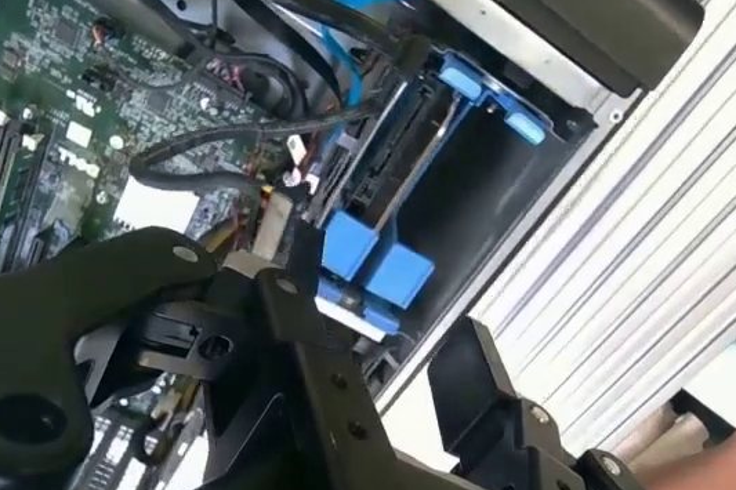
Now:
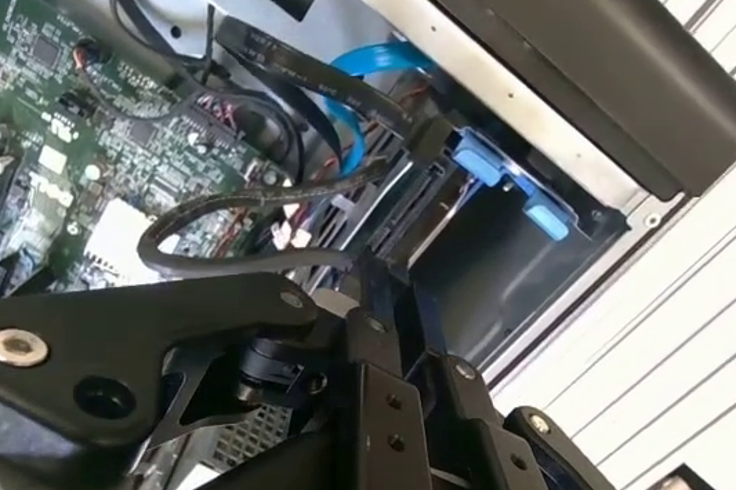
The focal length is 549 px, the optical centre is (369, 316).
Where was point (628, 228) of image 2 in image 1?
[596, 125]
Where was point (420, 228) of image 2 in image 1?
[416, 147]
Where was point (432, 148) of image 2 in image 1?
[417, 61]
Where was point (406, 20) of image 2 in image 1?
out of view
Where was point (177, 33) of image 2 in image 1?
[182, 6]
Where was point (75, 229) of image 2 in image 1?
[103, 199]
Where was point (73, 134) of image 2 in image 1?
[96, 108]
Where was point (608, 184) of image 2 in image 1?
[574, 85]
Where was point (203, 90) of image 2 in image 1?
[211, 55]
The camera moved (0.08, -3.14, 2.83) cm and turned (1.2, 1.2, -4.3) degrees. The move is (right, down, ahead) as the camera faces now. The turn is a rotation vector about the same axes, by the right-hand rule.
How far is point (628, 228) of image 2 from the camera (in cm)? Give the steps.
In image 1: (596, 125)
Lens distortion: small
With the camera's turn undone = (596, 125) rotated by (-1.2, -1.2, 4.3) degrees = (594, 156)
Shift in y = 156 - 228 = -72 px
Pixels from centre = 156 - 316 = -160 px
Depth = (focal length * move down - pixels from centre * move ahead) / shift = (549 * (-3.14) - (-160) * 2.83) / (-72) = (-1723.86 - (-452.8)) / (-72) = -1271.06 / (-72) = 17.7 cm
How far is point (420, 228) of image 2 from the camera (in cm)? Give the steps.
In image 1: (416, 147)
Lens distortion: small
With the camera's turn undone = (416, 147) rotated by (-1.2, -1.2, 4.3) degrees = (416, 163)
Shift in y = 163 - 228 = -65 px
Pixels from centre = 163 - 316 = -153 px
Depth = (focal length * move down - pixels from centre * move ahead) / shift = (549 * (-3.14) - (-153) * 2.83) / (-65) = (-1723.86 - (-432.99)) / (-65) = -1290.87 / (-65) = 19.9 cm
